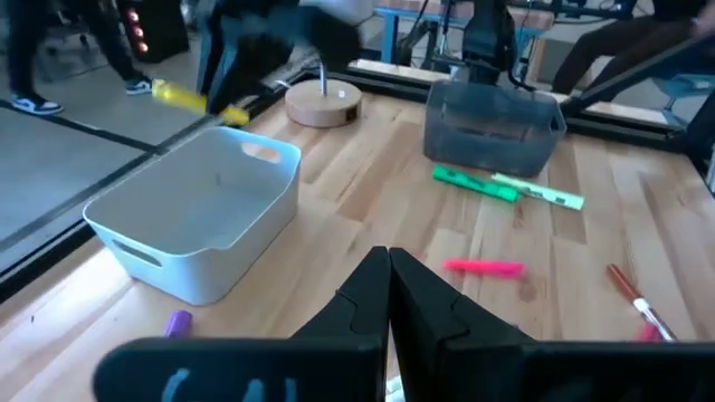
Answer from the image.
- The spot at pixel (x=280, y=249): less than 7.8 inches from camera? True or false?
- False.
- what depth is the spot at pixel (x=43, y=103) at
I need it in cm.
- Depth: 240.3 centimetres.
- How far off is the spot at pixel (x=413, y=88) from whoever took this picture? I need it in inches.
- The depth is 29.2 inches.
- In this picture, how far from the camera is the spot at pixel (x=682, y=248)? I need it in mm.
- 435 millimetres or so.
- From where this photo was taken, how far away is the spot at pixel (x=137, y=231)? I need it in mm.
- 388 millimetres or so.
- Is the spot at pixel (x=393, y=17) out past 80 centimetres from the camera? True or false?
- True.
